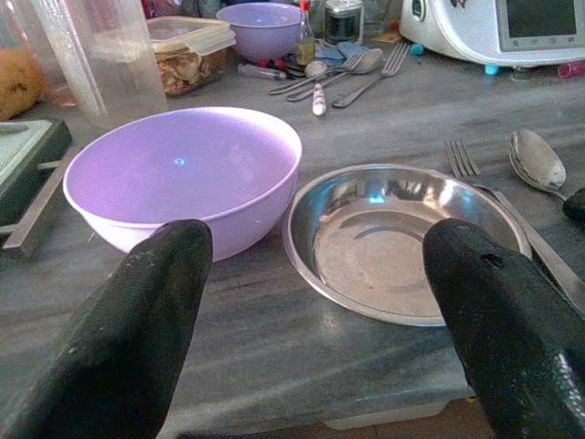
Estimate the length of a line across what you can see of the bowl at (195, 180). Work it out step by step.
Actual size: about 13.4 cm
Edges: (67, 169), (294, 190)
Apparent size = sqrt((294 - 67)^2 + (190 - 169)^2) = 228 px
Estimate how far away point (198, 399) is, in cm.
17.0
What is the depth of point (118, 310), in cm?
6.1
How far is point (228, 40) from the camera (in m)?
0.46
